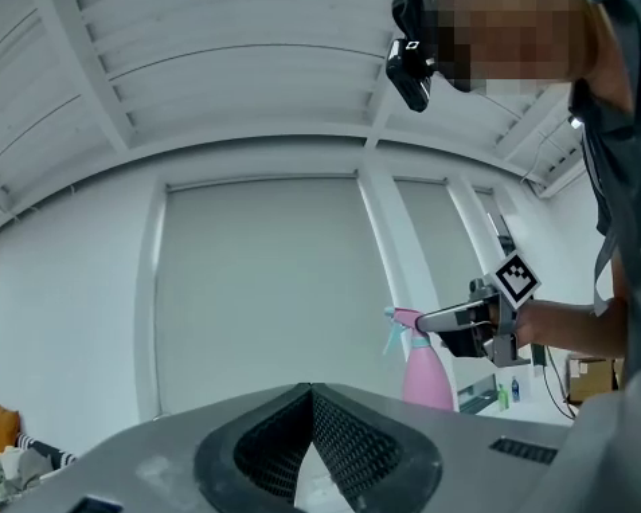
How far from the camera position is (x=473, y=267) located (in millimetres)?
1550

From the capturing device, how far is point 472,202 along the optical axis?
1675mm

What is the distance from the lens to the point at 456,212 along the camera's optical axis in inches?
70.06

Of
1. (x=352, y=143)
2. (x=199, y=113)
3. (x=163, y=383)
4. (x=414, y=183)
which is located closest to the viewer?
(x=163, y=383)

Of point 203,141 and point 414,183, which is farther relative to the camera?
point 414,183

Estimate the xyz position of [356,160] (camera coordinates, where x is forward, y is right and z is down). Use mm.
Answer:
(1592, 294, -778)

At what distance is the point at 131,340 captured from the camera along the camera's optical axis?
73.2cm

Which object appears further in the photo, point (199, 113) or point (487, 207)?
point (487, 207)

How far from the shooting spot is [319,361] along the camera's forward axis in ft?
3.413

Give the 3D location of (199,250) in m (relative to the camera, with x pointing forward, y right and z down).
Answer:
(1.183, -0.773, -0.057)

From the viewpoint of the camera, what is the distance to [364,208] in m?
1.554

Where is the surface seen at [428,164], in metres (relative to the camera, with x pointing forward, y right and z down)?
(1.730, 0.983, -0.863)

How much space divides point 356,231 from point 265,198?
0.696 metres

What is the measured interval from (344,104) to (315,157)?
1.577 feet

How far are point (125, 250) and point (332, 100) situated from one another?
171.2 cm

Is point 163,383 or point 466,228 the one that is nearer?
point 163,383

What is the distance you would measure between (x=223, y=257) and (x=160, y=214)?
0.612 m

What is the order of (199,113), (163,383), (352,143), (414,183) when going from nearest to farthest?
(163,383), (199,113), (352,143), (414,183)

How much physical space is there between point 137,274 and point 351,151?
1.691 m

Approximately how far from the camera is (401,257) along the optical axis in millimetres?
1240

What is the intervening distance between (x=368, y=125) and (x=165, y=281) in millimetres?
1796

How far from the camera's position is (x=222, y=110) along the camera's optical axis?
1.200m

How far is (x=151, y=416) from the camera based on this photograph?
0.665m
